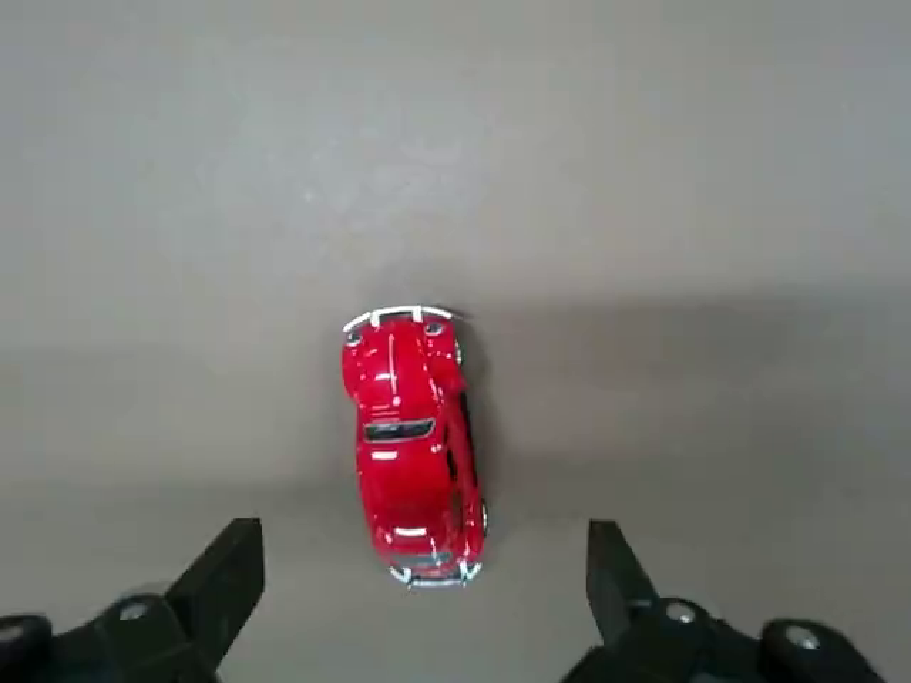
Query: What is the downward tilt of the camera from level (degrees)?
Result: 78
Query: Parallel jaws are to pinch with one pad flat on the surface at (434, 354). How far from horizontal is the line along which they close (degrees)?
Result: 61
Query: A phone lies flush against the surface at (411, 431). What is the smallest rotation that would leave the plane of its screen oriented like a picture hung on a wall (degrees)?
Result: 55
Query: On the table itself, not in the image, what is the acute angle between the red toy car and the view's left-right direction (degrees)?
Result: 80
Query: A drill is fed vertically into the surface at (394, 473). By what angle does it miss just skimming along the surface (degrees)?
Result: 85
